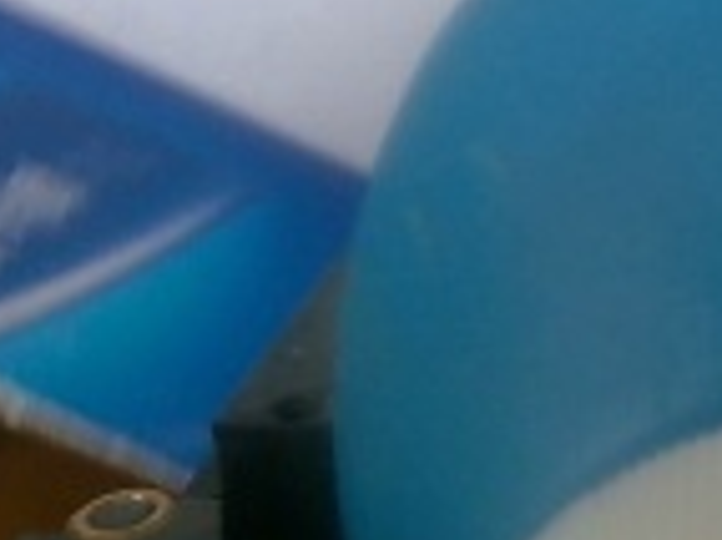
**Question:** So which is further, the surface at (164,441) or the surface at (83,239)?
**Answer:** That's the surface at (83,239).

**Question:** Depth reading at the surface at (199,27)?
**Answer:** That's 34.7 cm.

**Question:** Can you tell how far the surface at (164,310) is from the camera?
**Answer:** Depth: 25.0 cm.

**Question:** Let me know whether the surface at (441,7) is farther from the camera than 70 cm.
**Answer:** No

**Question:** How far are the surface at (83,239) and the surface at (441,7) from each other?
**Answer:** Somewhere around 12.5 cm.

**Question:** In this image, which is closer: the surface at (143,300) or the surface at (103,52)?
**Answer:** The surface at (143,300) is nearer the lens.

